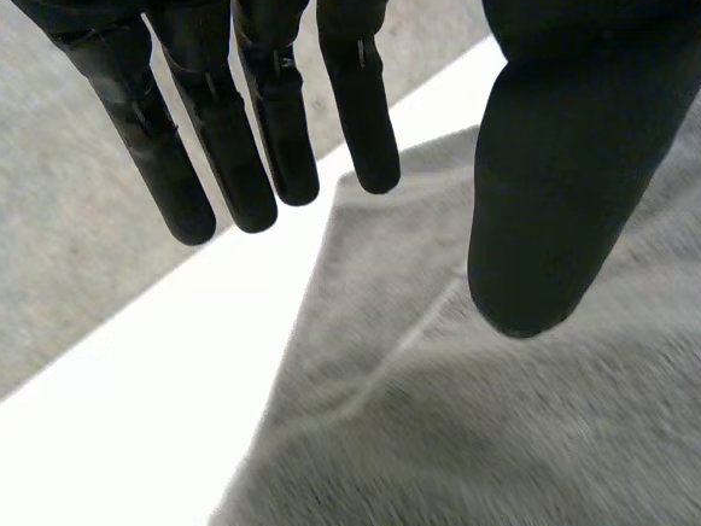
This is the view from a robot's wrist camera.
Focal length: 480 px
<question>Which is nearer in depth, the spot at pixel column 15, row 244 or the spot at pixel column 62, row 492?</question>
<answer>Pretty sure it's the spot at pixel column 62, row 492.</answer>
<question>For this image, determine the depth of the spot at pixel column 56, row 384.</question>
<answer>About 564mm from the camera.</answer>
<question>In this picture, how far from the camera is the spot at pixel column 104, row 115?</question>
<answer>Estimated at 607mm.</answer>
<question>The spot at pixel column 40, row 217 is how far from the spot at pixel column 62, row 492?</question>
<answer>It's about 352mm.</answer>
<question>From where this photo was taken, how far away is the spot at pixel column 40, row 217?</question>
<answer>I'd say 587mm.</answer>
<question>Farther one, the spot at pixel column 80, row 126 or the spot at pixel column 439, row 121?</question>
<answer>The spot at pixel column 439, row 121 is the farther one.</answer>
